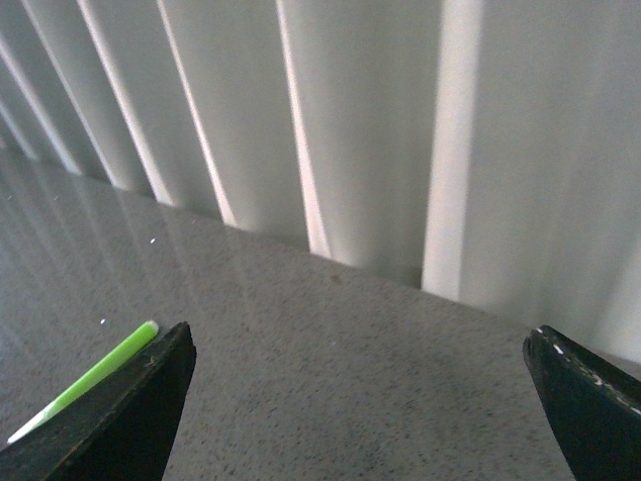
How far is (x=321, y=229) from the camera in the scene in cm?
44.8

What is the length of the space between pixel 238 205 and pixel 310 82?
0.698ft

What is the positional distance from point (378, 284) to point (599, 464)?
1.145 ft

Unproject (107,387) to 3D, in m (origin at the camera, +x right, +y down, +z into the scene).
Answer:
(-0.039, 0.027, 0.073)

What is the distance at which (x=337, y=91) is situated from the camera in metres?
0.35

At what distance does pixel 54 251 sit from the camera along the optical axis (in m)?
0.57

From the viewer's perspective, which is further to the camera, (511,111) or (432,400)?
(432,400)

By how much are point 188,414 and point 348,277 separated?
0.685 ft

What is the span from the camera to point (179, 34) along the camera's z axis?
381mm

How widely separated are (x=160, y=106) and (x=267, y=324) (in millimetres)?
307

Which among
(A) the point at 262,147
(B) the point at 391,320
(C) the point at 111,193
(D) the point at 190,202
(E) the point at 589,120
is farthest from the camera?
(C) the point at 111,193

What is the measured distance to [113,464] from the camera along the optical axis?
6.8 cm

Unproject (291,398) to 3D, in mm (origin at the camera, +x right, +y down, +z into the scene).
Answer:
(-23, 126, 317)

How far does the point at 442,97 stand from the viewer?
28.5 centimetres

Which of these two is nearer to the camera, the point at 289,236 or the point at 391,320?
the point at 391,320

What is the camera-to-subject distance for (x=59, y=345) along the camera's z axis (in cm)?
40.0

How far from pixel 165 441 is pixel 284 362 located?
0.27 metres

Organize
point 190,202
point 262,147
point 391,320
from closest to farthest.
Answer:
point 391,320 → point 262,147 → point 190,202

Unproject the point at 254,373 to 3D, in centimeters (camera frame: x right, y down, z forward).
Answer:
(-5.7, 11.4, 34.3)

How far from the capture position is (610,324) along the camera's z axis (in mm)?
343

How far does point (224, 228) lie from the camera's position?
1.828 feet

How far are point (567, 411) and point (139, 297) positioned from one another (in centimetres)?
44.9

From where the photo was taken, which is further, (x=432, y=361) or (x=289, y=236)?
(x=289, y=236)
